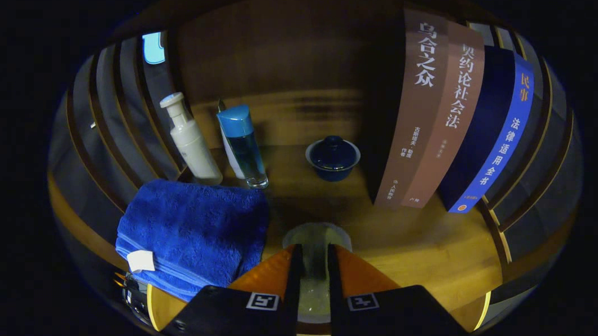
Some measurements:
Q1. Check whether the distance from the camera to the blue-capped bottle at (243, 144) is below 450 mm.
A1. yes

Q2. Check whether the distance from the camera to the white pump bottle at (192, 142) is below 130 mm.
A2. no

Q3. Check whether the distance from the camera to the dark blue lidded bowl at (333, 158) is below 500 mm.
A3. yes

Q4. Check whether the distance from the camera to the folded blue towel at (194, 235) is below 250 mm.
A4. yes

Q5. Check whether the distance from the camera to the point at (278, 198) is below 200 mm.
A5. no

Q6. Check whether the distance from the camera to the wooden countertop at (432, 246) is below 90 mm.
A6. no

